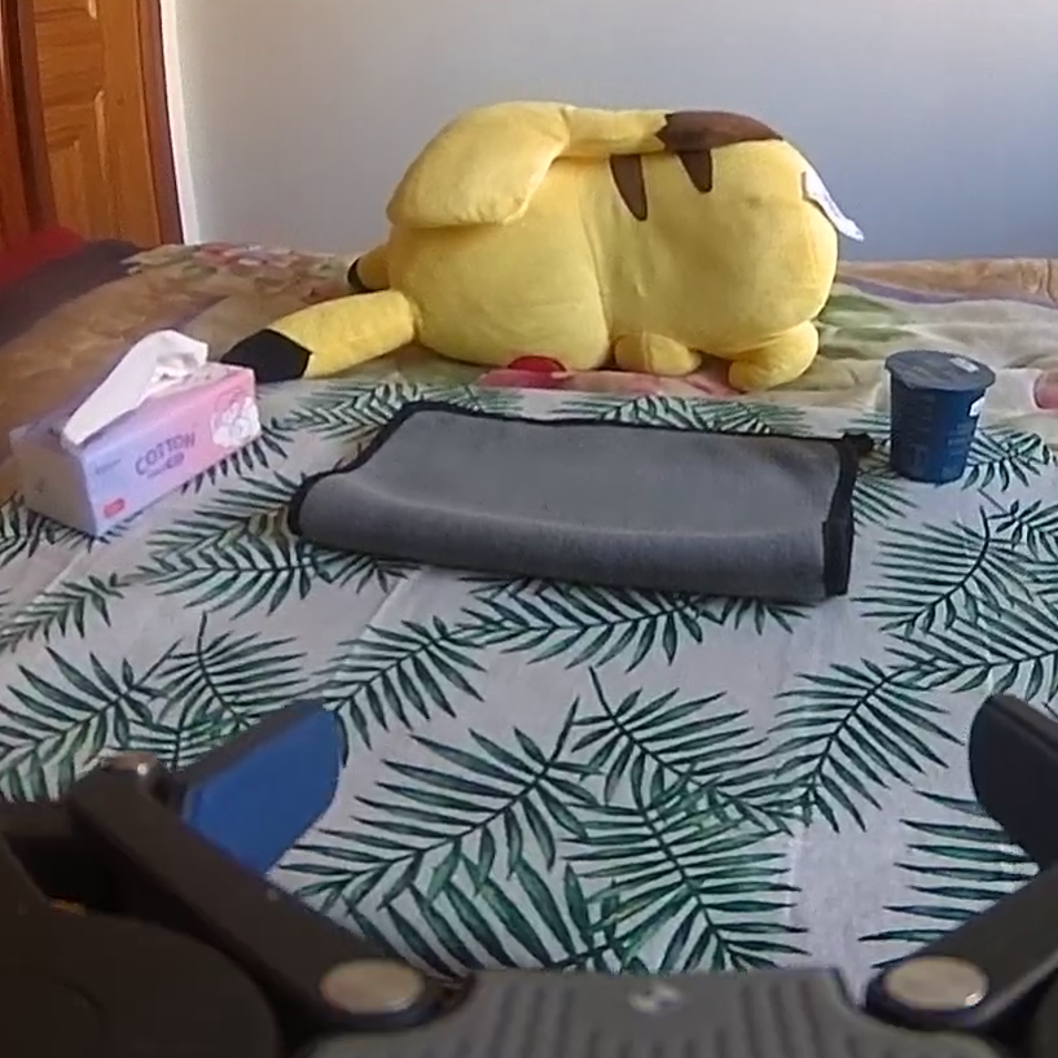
Which vertical edge of the frame is the closest one to the tissue box at (139,457), left or right? Answer in JSON.

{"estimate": "left"}

For the dark blue round container at (938,387) to be kept by the crop, which half of the frame should be trimmed off, right or left? Answer in JSON.

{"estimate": "left"}

